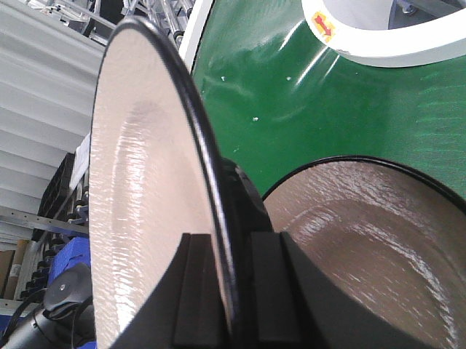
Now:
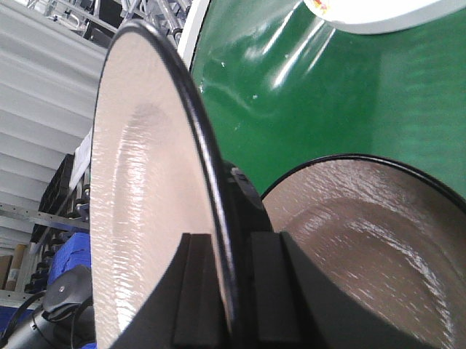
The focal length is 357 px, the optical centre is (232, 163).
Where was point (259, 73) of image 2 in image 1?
[260, 93]
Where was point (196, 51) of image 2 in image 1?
[196, 59]
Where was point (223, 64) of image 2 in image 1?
[223, 77]
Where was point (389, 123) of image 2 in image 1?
hidden
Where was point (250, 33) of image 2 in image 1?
[251, 48]
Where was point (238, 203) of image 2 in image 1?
on the gripper
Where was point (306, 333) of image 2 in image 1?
on the gripper
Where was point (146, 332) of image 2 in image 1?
on the gripper
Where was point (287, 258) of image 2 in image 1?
on the gripper
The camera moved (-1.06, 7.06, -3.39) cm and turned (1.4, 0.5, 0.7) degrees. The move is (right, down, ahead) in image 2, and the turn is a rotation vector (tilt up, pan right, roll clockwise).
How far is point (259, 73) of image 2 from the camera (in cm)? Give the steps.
In image 1: (260, 93)
Lens distortion: small
With the camera's turn undone = (260, 93) rotated by (-1.4, -0.5, -0.7) degrees = (256, 102)
Disparity in y = 102 − 73 = 29 px
Pixels from centre = 102 − 163 = -61 px
Depth = (focal length × move down − pixels from centre × move ahead) ÷ disparity = (357 × 7.06 − (-61) × (-3.39)) ÷ 29 = (2520.42 − 206.79) ÷ 29 = 2313.63 ÷ 29 = 79.8 cm
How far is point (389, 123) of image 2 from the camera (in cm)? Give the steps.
In image 1: hidden, so can't triangulate
Depth by eye ≈ 48.1 cm
